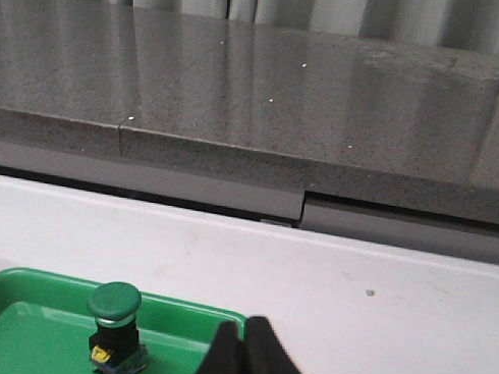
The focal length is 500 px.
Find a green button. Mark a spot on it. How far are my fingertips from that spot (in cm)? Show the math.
Where the fingertips would meet: at (250, 358), depth ≈ 11.7 cm
Green button: at (113, 301), depth ≈ 36.8 cm
Forward = object depth - fingertip depth = 36.8 - 11.7 = 25.1 cm
Right of the fingertips ≈ -9.4 cm
Down from the fingertips ≈ 2.7 cm
Straight-line distance = √(forward² + right² + down²) = √(25.1² + (-9.4)² + 2.7²) = 26.9 cm
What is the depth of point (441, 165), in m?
0.560
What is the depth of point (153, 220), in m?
0.601
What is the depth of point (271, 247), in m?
0.575
